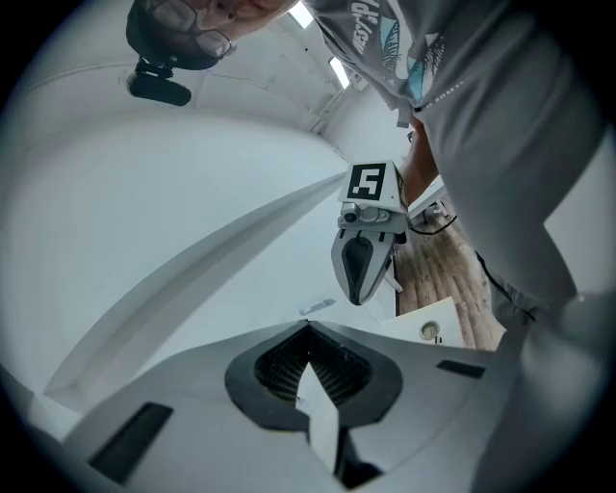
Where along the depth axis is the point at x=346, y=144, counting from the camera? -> 3474 mm
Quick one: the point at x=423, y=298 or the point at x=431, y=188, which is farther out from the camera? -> the point at x=423, y=298
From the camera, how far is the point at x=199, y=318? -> 438 mm
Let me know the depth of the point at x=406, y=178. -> 238 mm
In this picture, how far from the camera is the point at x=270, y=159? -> 1090 mm
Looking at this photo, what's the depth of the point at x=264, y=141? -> 1269 mm
